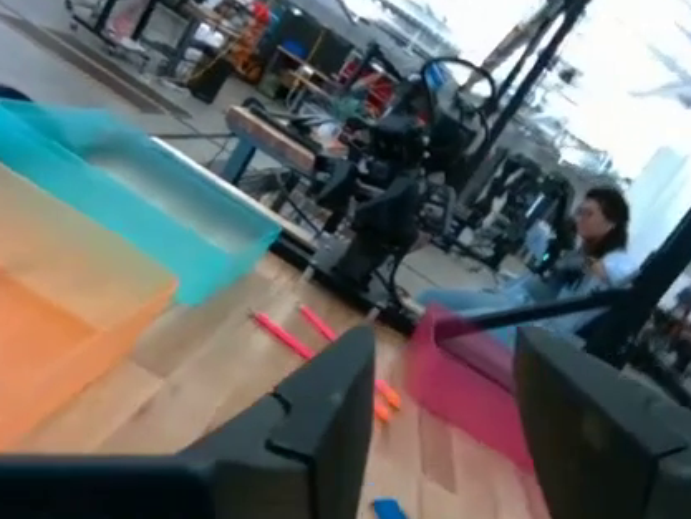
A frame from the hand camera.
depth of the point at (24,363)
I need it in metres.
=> It's 0.357 m away.
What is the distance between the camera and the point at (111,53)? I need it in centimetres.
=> The camera is 482.2 cm from the point at (111,53).
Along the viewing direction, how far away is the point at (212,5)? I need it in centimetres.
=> Close to 470.9 cm.
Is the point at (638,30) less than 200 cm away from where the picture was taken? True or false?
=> False.
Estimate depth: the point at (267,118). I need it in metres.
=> It's 1.956 m away.
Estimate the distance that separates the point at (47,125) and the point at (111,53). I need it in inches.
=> Looks like 190.2 in.
